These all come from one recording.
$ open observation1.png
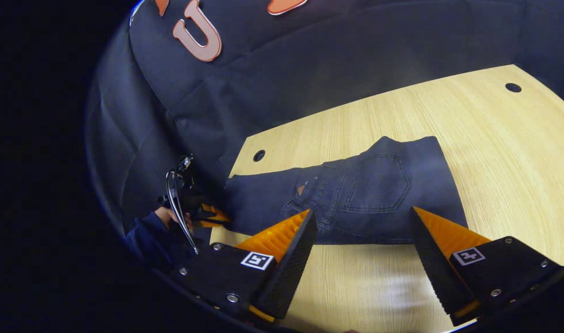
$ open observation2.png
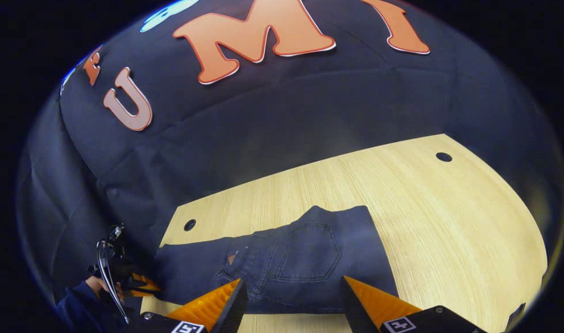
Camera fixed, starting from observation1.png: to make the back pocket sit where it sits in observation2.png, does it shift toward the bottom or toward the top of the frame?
Toward the bottom
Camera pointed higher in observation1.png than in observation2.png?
No
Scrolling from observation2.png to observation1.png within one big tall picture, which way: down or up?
Down
